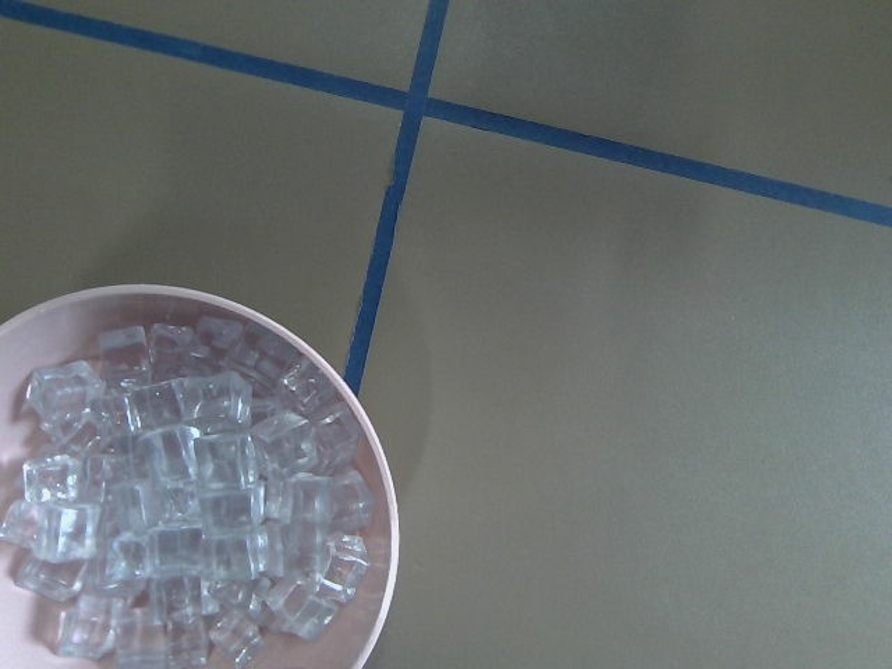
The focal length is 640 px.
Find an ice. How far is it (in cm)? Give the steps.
Pixel: (121, 347)
Edge pixels: (121, 329), (128, 389)
Size in pixels = √((128 - 121)² + (389 - 329)²) = 60 px
Actual size ≈ 2.8 cm
Distance = focal length · actual size / size in pixels = 640 · 2.8 / 60 = 29.9 cm
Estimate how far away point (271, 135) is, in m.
0.345
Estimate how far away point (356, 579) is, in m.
0.298
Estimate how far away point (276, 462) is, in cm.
29.6
